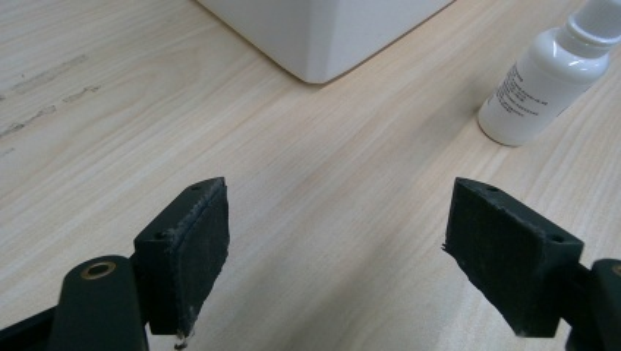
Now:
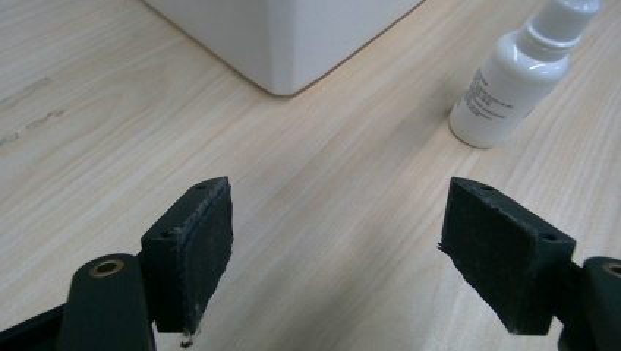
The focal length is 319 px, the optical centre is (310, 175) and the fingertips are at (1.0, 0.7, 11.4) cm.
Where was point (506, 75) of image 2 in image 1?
[544, 71]
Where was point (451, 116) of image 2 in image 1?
[480, 113]
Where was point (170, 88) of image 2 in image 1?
[204, 71]
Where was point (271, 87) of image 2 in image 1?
[304, 74]
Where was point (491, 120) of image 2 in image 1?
[523, 117]
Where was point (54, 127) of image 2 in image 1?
[89, 103]
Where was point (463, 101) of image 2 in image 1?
[495, 97]
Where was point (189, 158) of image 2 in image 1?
[222, 138]
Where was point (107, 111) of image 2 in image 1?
[141, 90]
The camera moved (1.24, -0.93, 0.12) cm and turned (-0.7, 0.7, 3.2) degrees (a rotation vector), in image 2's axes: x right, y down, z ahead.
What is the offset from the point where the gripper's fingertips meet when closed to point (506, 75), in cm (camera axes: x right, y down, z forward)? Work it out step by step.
Same point in image 1: (544, 71)
Lens distortion: small
Corrected for the turn = (544, 71) rotated by (0.7, -0.7, -3.2) degrees = (533, 55)
Disparity in x = 533 − 506 = 27 px
Pixels from centre = 533 − 310 = 223 px
Depth = (focal length × move right − pixels from centre × move ahead) / disparity = (319 × 1.24 − 223 × 0.12) / 27 = (395.56 − 26.76) / 27 = 368.8 / 27 = 13.7 cm
Right of the camera = (x − centre x) × depth / focal length = (506 − 310) × 13.7 / 319 = 8.4 cm
Down from the camera = (y − centre y) × depth / focal length = (75 − 175) × 13.7 / 319 = -4.3 cm
Offset = (right, down, depth) − fingertips = (8.4, -4.3, 13.7) − (1.0, 0.7, 11.4) = (7.4, -5.0, 2.3) cm
Would the fingertips close on that exact spot? no
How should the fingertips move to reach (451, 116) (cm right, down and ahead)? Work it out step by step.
Same point in image 1: (480, 113)
Lens distortion: small
Corrected for the turn = (480, 113) rotated by (0.7, -0.7, -3.2) degrees = (472, 100)
Disparity in x = 472 − 451 = 21 px
Pixels from centre = 472 − 310 = 162 px
Depth = (focal length × move right − pixels from centre × move ahead) / disparity = (319 × 1.24 − 162 × 0.12) / 21 = (395.56 − 19.44) / 21 = 376.12 / 21 = 17.9 cm
Right of the camera = (x − centre x) × depth / focal length = (451 − 310) × 17.9 / 319 = 7.9 cm
Down from the camera = (y − centre y) × depth / focal length = (116 − 175) × 17.9 / 319 = -3.3 cm
Offset = (right, down, depth) − fingertips = (7.9, -3.3, 17.9) − (1.0, 0.7, 11.4) = (6.9, -4.0, 6.5) cm
Would the fingertips close on that exact spot? no
